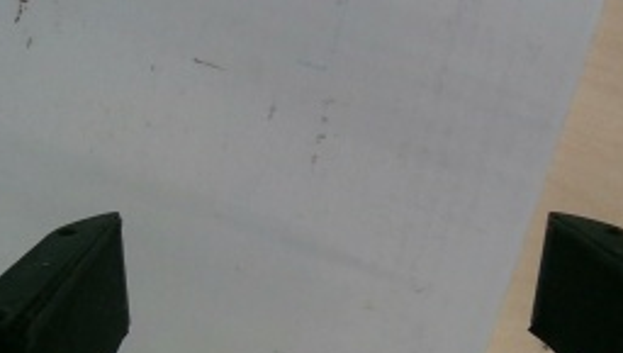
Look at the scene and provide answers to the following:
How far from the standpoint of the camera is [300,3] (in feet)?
0.869

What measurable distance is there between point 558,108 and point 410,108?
0.074 m

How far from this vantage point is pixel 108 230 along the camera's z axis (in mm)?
91

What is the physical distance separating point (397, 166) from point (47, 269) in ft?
0.697

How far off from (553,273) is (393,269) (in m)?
0.181

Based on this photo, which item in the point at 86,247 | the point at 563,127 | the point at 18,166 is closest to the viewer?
the point at 86,247

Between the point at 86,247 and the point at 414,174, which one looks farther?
the point at 414,174

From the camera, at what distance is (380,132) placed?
0.270m

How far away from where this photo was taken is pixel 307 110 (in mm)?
268

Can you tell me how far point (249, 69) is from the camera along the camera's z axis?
26.6cm

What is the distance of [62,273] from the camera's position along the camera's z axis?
76 mm

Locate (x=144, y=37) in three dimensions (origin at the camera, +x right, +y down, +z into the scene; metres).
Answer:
(-0.083, -0.069, 0.263)

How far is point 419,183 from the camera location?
0.893ft

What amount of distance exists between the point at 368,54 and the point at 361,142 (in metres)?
0.043

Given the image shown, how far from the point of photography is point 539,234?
11.49 inches

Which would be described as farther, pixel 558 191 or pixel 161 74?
pixel 558 191

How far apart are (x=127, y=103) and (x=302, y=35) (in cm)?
9.4

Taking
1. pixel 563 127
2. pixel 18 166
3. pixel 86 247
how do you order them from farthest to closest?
pixel 563 127
pixel 18 166
pixel 86 247

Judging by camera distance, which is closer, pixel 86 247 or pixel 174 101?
pixel 86 247

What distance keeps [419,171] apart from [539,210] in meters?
0.073

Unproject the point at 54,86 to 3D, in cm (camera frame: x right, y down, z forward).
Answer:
(-13.0, -4.5, 26.2)

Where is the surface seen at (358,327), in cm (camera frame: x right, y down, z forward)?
(2.5, 8.0, 27.5)

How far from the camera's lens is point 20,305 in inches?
2.64
